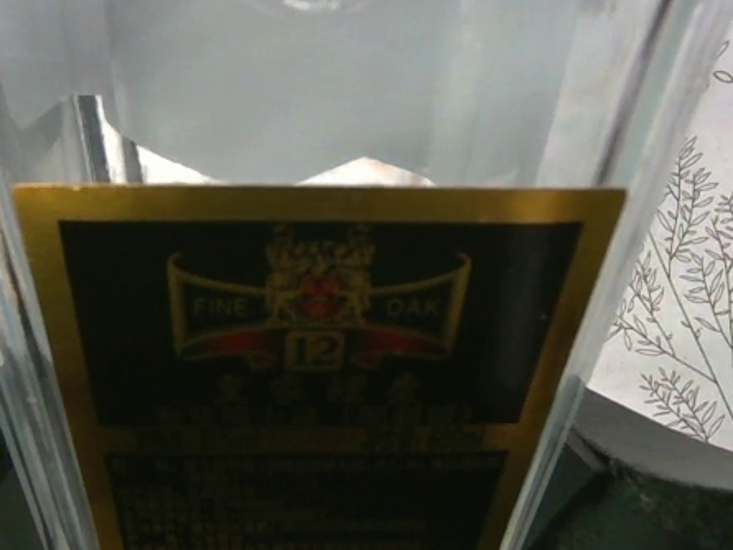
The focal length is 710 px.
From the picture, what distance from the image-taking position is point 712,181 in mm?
273

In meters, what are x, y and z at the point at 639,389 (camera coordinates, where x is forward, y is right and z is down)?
(0.287, 0.103, 0.043)

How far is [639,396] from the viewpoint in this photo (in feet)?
0.944

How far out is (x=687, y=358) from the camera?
282 millimetres

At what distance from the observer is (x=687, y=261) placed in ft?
0.912

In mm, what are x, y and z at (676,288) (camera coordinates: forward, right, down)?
(280, 114, 5)

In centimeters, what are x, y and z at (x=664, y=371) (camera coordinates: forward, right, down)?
(28.4, 11.1, 3.6)

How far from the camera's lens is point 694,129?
0.272m

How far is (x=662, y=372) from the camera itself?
0.934 ft

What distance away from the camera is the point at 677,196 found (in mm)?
277

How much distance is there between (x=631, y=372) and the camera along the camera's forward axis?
28.7 centimetres

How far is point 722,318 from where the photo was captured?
27.8 cm
